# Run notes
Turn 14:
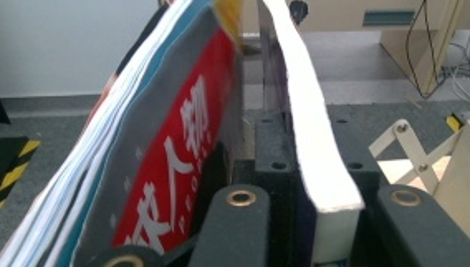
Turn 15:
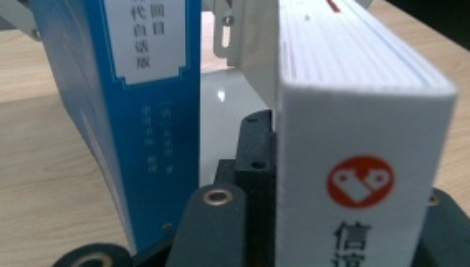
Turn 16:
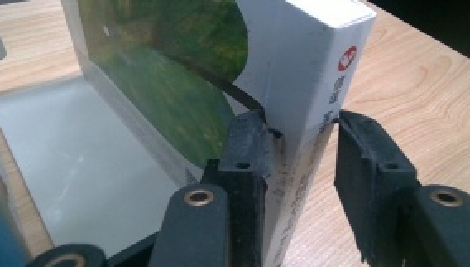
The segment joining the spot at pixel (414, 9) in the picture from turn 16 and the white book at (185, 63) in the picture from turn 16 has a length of 0.8 meters.
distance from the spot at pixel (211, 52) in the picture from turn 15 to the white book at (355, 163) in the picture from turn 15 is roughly 0.3 meters
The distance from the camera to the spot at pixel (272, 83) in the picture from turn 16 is 0.1 meters.
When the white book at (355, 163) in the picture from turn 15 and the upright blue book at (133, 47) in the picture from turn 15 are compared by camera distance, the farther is the upright blue book.
